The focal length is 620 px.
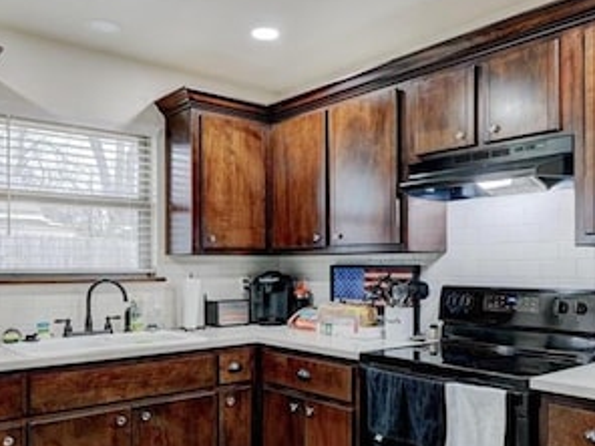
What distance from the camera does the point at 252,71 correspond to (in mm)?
4110

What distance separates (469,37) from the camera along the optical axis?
279 centimetres

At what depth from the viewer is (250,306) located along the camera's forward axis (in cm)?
401

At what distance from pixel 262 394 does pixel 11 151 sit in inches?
74.1

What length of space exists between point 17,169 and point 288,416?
77.7 inches

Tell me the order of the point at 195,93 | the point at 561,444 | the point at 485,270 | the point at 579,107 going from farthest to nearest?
1. the point at 195,93
2. the point at 485,270
3. the point at 579,107
4. the point at 561,444

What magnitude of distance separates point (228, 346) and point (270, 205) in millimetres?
1076

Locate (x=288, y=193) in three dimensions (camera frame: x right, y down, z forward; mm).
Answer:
(-54, -170, 3829)

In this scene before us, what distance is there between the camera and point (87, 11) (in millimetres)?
3140

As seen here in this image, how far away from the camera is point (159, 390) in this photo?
2.95 metres

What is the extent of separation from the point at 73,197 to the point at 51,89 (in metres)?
0.60

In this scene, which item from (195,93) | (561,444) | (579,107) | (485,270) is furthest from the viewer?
(195,93)

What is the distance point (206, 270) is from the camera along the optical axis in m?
3.99

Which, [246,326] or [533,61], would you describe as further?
[246,326]

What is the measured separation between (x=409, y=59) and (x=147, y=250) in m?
1.91

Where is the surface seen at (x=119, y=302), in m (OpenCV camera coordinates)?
(-1.04, 0.47, 3.60)

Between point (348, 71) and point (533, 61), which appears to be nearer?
point (533, 61)

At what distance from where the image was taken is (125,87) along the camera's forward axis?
3.77 metres

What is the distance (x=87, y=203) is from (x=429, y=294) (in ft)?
6.62

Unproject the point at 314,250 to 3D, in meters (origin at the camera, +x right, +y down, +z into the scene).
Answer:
(0.10, 0.17, 3.63)

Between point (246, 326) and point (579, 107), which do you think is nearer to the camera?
point (579, 107)

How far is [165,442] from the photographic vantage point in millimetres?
2945

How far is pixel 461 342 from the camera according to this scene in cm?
299
